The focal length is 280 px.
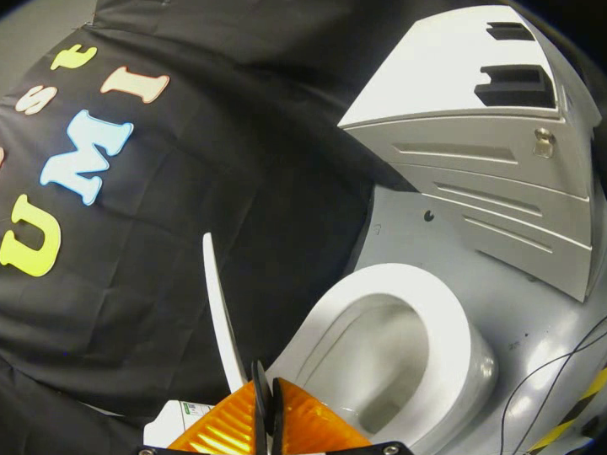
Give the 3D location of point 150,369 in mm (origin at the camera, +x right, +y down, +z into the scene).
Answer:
(-619, 647, 853)

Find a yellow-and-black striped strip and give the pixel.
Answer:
(577, 407)

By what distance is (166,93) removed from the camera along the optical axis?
926 mm

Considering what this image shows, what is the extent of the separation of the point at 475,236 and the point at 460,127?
1.553 ft

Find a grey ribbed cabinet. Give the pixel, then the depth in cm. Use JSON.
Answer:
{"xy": [485, 196], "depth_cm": 39.3}

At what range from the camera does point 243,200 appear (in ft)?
3.52

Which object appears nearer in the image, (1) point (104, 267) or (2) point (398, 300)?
(2) point (398, 300)

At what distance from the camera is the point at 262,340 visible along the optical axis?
1.09m

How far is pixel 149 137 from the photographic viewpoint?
903mm

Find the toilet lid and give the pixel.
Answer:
(219, 306)

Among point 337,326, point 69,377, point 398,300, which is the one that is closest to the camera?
point 398,300

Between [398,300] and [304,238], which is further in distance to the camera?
[304,238]

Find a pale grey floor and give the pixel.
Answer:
(535, 314)

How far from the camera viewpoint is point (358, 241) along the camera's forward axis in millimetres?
1342

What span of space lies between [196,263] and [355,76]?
104.8 centimetres

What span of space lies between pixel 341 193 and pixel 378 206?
216 mm

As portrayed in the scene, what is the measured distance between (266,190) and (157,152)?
0.47 m

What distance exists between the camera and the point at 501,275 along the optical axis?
65.7 cm

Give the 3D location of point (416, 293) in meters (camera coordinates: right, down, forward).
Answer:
(0.157, 0.098, 0.345)

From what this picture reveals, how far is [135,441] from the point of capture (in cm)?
61.7

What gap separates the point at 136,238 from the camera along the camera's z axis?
34.73 inches
